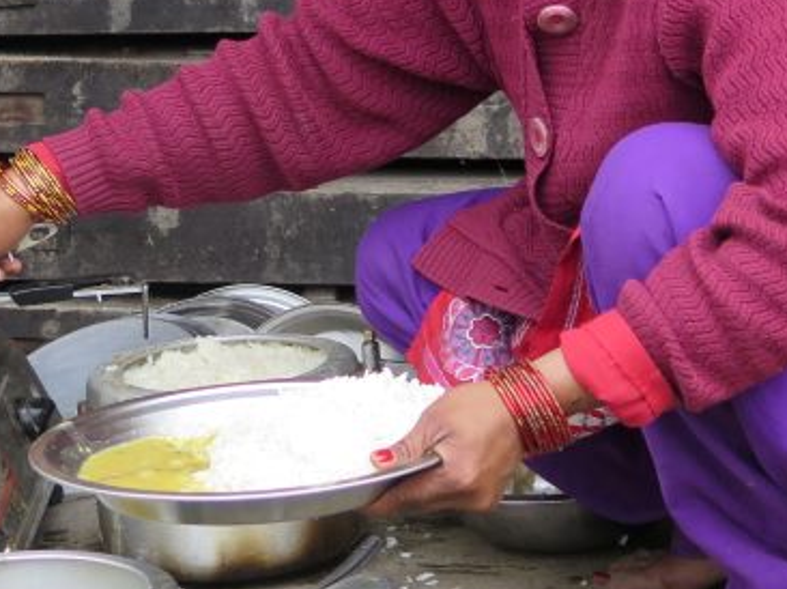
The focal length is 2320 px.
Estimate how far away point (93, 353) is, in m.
3.77
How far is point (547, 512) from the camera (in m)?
3.35
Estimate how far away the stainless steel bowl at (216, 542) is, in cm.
316.6
